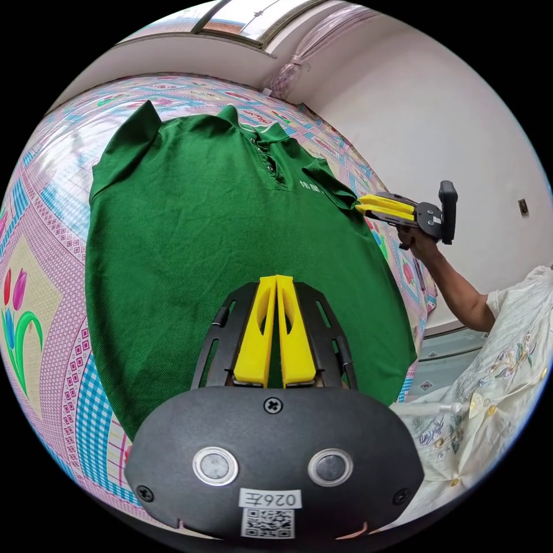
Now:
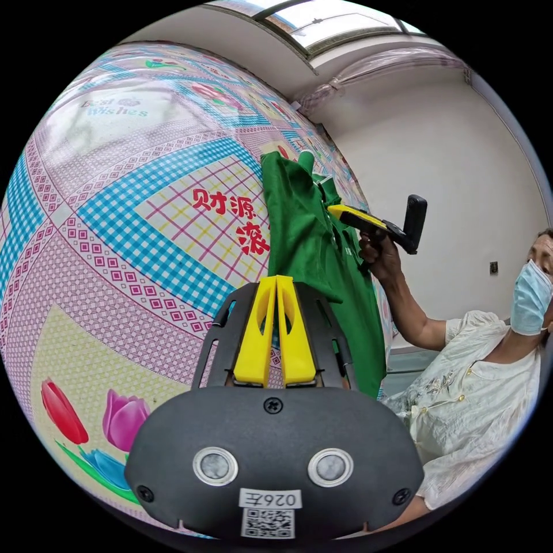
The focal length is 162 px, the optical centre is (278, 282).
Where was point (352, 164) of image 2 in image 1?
[343, 130]
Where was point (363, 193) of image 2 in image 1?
[361, 155]
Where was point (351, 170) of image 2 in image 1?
[343, 136]
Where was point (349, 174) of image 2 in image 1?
[342, 141]
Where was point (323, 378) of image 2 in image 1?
on the gripper
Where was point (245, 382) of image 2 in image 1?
on the gripper
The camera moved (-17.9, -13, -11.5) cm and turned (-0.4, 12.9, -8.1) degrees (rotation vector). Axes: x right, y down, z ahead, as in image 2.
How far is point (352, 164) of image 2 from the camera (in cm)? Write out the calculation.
Same point in image 1: (343, 130)
Lens distortion: too large to triangulate
Depth by eye ≈ 116.8 cm
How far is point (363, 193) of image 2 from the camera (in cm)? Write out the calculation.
Same point in image 1: (361, 155)
Lens distortion: too large to triangulate
Depth by eye ≈ 119.6 cm
